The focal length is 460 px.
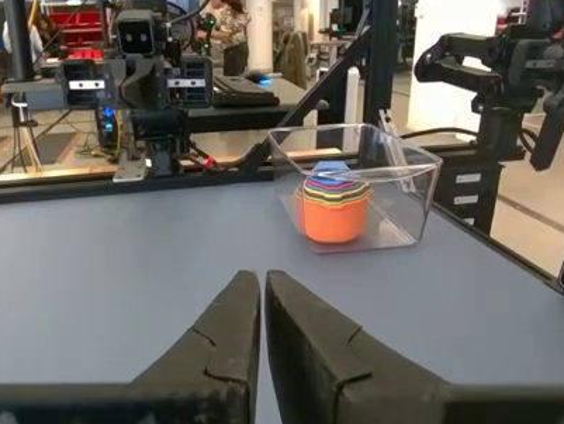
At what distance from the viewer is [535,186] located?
332.8 cm

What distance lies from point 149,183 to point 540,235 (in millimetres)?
2524

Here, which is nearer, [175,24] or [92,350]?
[92,350]

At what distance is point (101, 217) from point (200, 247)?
0.186m

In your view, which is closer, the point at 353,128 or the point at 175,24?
the point at 175,24

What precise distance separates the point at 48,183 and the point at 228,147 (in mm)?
466

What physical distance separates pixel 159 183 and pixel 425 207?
42.1 cm

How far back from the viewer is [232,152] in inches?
43.24

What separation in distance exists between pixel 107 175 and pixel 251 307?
757 millimetres

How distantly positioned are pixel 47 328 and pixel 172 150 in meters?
0.418

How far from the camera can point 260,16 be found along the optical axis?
456.8 cm

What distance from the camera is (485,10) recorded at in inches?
153.48

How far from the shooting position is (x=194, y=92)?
57.6 centimetres

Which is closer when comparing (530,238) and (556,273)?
(556,273)

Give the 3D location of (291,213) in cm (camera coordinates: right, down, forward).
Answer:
(1.0, 0.2, 60.7)

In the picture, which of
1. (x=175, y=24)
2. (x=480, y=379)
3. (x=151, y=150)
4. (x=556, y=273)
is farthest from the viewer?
(x=151, y=150)

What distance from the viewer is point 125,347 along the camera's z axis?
1.200ft

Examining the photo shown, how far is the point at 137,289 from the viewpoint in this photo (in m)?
0.453

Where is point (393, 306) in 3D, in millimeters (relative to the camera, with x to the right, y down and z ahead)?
(99, 86, 431)

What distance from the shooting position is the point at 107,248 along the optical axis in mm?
541

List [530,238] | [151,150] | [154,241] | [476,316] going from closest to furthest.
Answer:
1. [476,316]
2. [154,241]
3. [151,150]
4. [530,238]

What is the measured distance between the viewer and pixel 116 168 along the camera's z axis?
2.629 ft

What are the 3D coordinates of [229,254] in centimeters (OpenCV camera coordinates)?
(-6.2, 4.9, 52.7)
